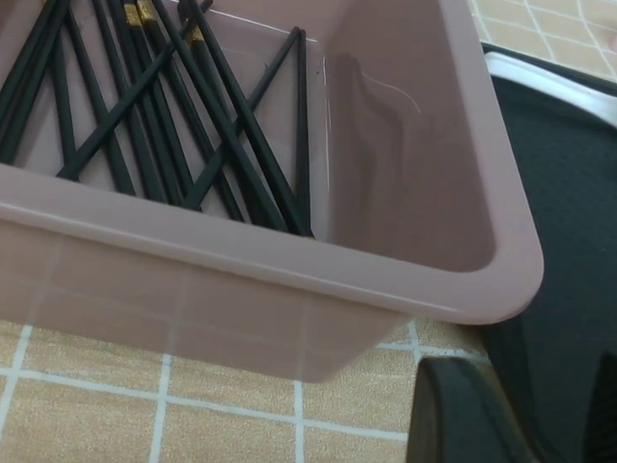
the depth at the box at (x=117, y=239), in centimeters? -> approx. 18.3 centimeters
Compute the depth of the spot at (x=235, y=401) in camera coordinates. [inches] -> approx. 10.3 inches
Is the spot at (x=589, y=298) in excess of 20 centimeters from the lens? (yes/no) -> yes
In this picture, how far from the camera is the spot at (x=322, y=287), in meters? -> approx. 0.194 meters
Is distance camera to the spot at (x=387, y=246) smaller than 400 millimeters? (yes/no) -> yes
